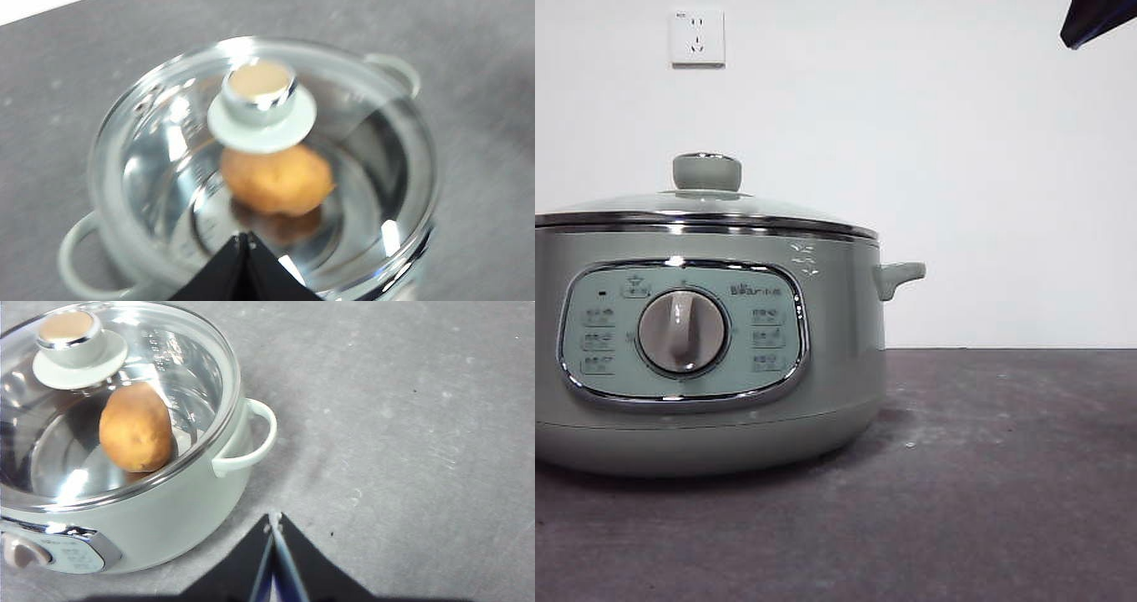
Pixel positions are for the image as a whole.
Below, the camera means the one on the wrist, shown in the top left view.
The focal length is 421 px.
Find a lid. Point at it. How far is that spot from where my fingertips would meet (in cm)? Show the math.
Where the fingertips would meet: pixel (248, 262), depth: about 12.3 cm
Lid: pixel (260, 127), depth: about 25.5 cm
Ahead = object depth - fingertip depth = 25.5 - 12.3 = 13.2 cm
Right of the fingertips: about 0.9 cm
Down from the fingertips: about -4.9 cm
Total distance = sqrt(ahead^2 + right^2 + down^2) = sqrt(13.2^2 + 0.9^2 + (-4.9)^2) = 14.1 cm
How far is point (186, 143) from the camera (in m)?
0.379
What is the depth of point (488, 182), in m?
0.429
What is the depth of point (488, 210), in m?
0.410
